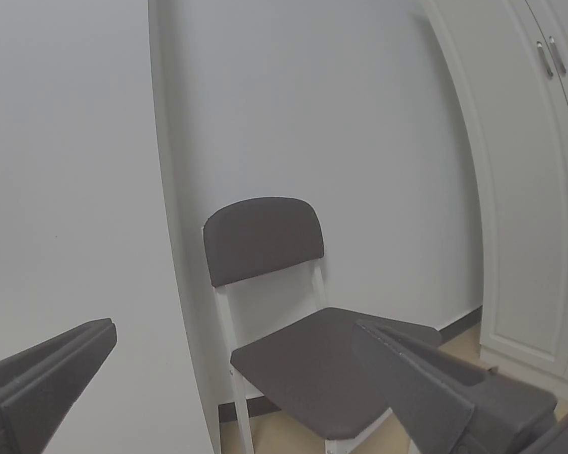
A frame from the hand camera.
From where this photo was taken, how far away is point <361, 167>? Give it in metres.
about 0.959 meters
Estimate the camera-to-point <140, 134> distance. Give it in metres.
about 0.478 meters
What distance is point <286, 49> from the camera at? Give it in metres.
about 0.848 meters
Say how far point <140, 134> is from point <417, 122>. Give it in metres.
about 1.080 meters
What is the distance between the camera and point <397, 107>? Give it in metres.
about 1.004 meters
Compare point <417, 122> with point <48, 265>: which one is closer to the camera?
point <48, 265>
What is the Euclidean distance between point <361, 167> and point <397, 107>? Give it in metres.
about 0.332 meters
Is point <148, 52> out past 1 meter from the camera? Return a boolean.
false
